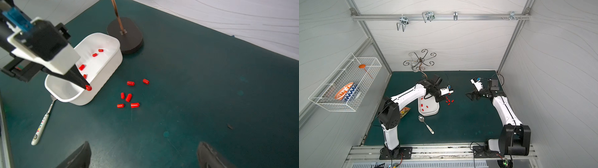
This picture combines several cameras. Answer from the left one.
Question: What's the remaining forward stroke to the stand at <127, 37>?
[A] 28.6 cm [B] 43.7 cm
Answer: [B]

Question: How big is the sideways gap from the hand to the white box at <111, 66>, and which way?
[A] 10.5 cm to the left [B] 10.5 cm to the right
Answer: [A]

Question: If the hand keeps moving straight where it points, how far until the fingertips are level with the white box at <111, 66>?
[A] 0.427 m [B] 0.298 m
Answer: [B]

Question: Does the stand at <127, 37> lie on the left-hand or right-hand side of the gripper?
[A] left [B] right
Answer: [A]

